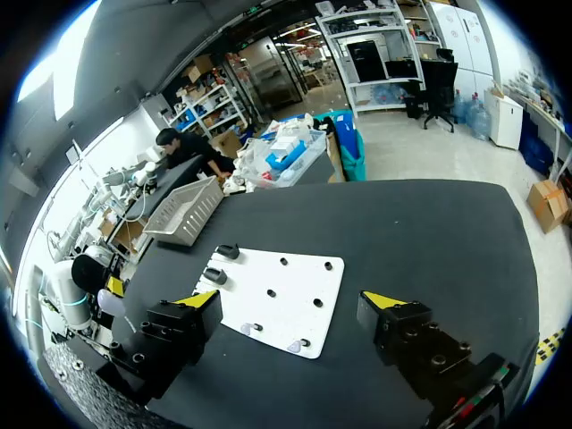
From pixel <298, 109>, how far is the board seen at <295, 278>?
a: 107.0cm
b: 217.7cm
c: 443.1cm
c
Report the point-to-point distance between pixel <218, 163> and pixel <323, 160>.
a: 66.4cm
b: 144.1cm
b
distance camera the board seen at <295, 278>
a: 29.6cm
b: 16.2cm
a
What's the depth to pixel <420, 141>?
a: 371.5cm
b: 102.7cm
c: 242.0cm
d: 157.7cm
d
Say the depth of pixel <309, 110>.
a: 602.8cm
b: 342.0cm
b
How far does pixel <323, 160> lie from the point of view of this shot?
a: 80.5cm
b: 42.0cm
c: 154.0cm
a
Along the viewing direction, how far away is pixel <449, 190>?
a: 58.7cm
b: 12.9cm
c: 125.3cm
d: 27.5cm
d
